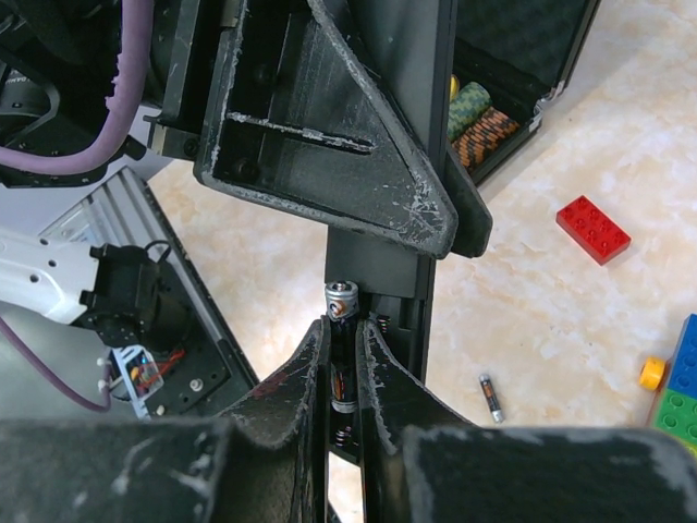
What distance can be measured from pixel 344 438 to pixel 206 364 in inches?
16.41

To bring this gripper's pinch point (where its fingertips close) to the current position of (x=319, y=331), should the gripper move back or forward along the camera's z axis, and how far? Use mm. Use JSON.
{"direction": "back", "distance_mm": 20}

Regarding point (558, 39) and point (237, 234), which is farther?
point (237, 234)

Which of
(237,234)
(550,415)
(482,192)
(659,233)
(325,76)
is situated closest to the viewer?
(325,76)

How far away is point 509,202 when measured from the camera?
0.503 m

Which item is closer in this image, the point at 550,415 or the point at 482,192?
the point at 550,415

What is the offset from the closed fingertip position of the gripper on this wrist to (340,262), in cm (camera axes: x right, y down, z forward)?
(-0.2, -2.1, 0.1)

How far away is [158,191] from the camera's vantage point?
27.18 inches

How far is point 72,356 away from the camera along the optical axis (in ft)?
1.980

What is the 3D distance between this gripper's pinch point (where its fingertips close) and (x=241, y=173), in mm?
60

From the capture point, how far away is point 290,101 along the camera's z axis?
0.150m

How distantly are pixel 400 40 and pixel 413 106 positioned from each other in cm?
2.0

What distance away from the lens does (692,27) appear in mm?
520

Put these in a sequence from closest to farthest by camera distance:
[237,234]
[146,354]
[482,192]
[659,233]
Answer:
[659,233]
[482,192]
[146,354]
[237,234]

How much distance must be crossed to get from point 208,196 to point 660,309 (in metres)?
0.544

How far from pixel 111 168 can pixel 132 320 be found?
1.248 ft

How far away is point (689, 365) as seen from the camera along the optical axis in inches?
13.52

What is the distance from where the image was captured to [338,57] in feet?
0.456

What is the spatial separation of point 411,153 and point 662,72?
0.537 m

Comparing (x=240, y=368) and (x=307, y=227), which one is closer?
(x=240, y=368)

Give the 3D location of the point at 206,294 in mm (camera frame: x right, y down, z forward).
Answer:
(-174, 41, 581)

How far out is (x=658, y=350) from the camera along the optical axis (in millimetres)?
398

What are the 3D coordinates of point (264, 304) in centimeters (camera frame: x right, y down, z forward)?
(-9.8, 5.0, 54.9)

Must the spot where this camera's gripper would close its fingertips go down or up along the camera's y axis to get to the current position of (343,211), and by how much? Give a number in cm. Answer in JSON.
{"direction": "up", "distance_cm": 3.6}

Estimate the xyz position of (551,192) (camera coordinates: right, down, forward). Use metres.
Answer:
(0.214, -0.073, 0.491)

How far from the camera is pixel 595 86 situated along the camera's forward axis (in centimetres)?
52.8

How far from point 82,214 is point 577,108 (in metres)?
0.695
